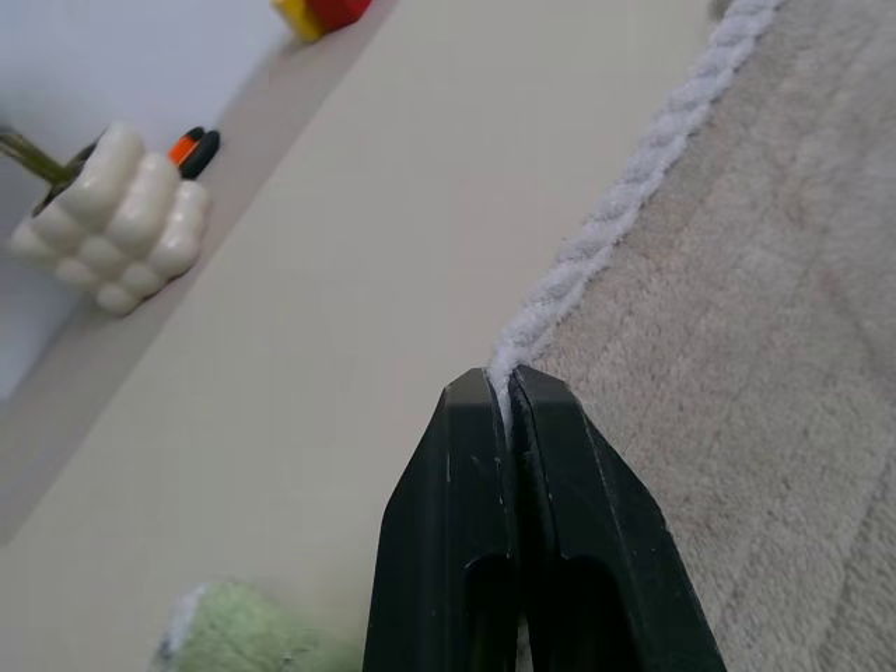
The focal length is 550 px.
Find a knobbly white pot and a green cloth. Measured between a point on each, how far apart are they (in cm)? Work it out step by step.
Knobbly white pot: pixel (119, 216), depth ~ 33.3 cm
Green cloth: pixel (240, 634), depth ~ 12.1 cm
Difference in the image plane ~ 20.9 cm
Depth difference = 33.3 - 12.1 = 21.2 cm
Straight-line distance = sqrt(difference in the image plane**2 + depth difference**2) = sqrt(20.9**2 + 21.2**2) = 29.8 cm
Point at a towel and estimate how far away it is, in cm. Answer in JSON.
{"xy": [742, 406], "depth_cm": 9.8}
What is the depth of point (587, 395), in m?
0.11
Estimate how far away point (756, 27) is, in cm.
14.9
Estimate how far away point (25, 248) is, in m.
0.34
